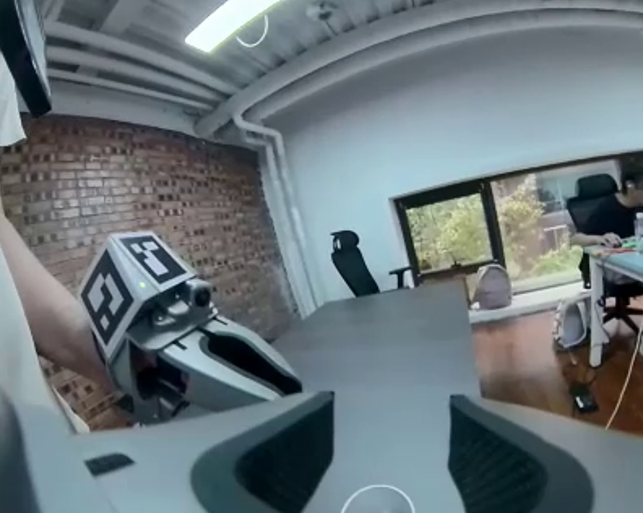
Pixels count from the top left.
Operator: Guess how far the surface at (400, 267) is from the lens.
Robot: 2.25 m
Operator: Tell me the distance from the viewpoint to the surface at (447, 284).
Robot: 1.01 m
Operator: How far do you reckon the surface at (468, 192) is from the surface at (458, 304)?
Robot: 1.66 m
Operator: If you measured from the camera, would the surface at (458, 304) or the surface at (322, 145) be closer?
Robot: the surface at (458, 304)
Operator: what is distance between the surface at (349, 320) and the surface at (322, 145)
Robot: 1.93 m
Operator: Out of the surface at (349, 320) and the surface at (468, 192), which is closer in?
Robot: the surface at (349, 320)
